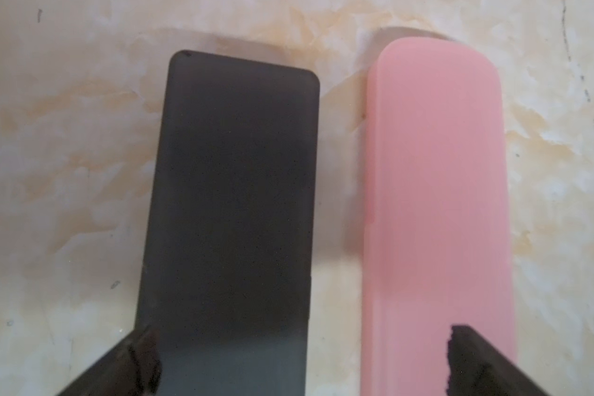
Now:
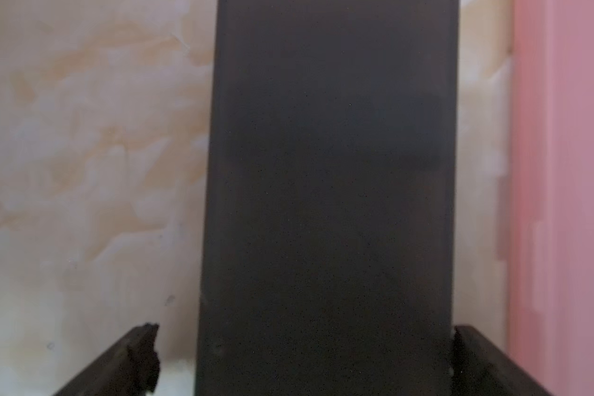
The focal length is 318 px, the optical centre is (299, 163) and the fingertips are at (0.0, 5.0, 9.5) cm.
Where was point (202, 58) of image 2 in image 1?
[153, 107]
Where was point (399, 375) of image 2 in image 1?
[277, 320]
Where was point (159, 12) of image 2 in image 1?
[123, 73]
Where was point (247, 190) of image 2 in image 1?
[179, 197]
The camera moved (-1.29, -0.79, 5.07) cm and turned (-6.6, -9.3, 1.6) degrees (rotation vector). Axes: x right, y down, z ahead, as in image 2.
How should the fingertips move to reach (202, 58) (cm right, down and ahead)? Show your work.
In image 1: (153, 107)
Lens distortion: small
With the camera's turn undone = (153, 107) rotated by (6.6, 9.3, -1.6) degrees = (207, 76)
Shift in y = 76 - 58 = 18 px
Pixels from centre = 76 - 163 = -87 px
Depth = (focal length * move down - pixels from centre * move ahead) / shift = (318 * (-0.79) - (-87) * 5.07) / 18 = (-251.22 - (-441.09)) / 18 = 189.87 / 18 = 10.5 cm
Right of the camera ~ -3.3 cm
Down from the camera ~ -3.3 cm
Offset = (right, down, depth) - fingertips = (-3.3, -3.3, 10.5) - (0.0, 5.0, 9.5) = (-3.3, -8.3, 1.0) cm
Between the fingers? no
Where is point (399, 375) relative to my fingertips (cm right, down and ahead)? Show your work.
In image 1: (277, 320)
Lens distortion: small
With the camera's turn undone = (277, 320) rotated by (6.6, 9.3, -1.6) degrees = (332, 277)
Shift in y = 277 - 375 = -98 px
Pixels from centre = 277 - 163 = 114 px
Depth = (focal length * move down - pixels from centre * move ahead) / shift = (318 * (-0.79) - 114 * 5.07) / (-98) = (-251.22 - 577.98) / (-98) = -829.2 / (-98) = 8.5 cm
Right of the camera ~ 2.7 cm
Down from the camera ~ 5.3 cm
Offset = (right, down, depth) - fingertips = (2.7, 5.3, 8.5) - (0.0, 5.0, 9.5) = (2.7, 0.3, -1.0) cm
Between the fingers? maybe
